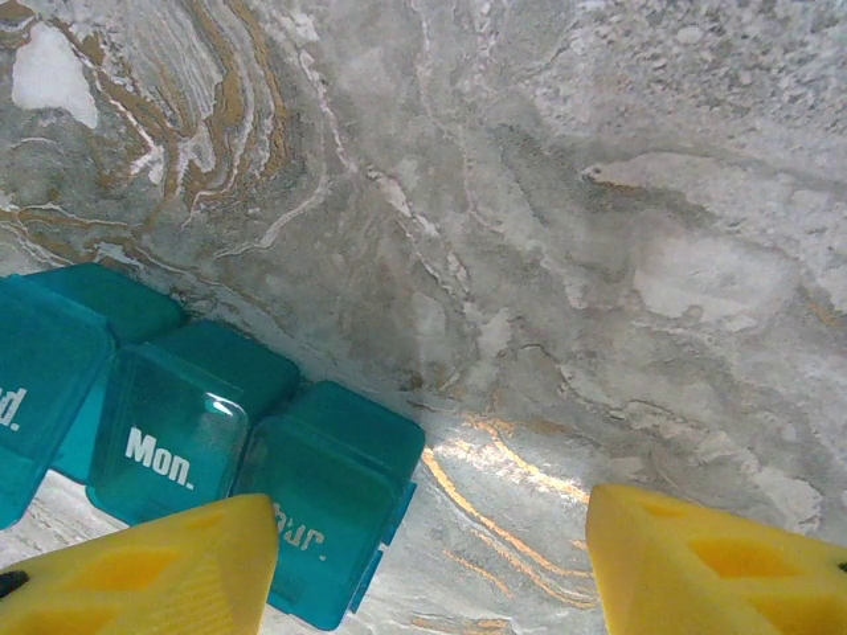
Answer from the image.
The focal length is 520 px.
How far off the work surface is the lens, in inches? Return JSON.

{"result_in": 3.7}

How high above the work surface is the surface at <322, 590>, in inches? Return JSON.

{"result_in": 0.9}

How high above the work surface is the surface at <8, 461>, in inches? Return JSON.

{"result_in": 1.4}

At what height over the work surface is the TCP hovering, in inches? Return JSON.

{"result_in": 0.6}

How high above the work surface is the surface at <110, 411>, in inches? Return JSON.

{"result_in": 1.0}

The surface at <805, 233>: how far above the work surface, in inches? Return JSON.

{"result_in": 0.0}

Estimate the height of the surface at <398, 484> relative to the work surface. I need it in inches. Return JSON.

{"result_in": 0.7}

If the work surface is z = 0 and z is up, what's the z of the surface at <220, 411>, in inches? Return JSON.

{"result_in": 0.9}

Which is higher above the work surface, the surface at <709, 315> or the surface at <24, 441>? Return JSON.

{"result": "surface at <24, 441>"}

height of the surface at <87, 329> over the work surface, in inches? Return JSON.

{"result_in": 0.9}

